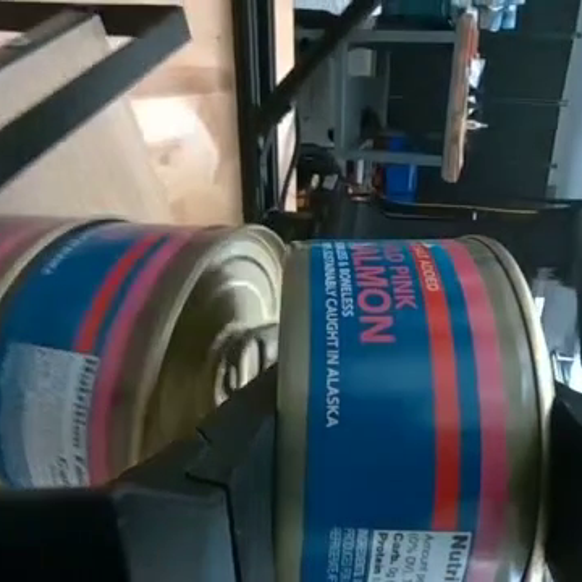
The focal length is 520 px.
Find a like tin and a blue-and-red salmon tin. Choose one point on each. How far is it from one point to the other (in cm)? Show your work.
Like tin: pixel (44, 356), depth ≈ 9.9 cm
Blue-and-red salmon tin: pixel (409, 403), depth ≈ 8.1 cm
Difference across the image ≈ 6.8 cm
Depth difference = 9.9 − 8.1 = 1.8 cm
Total distance = √(difference across the image² + depth difference²) = √(6.8² + 1.8²) = 7.0 cm
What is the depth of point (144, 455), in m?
0.095
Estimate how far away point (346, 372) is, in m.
0.082
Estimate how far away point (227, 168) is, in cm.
58.4
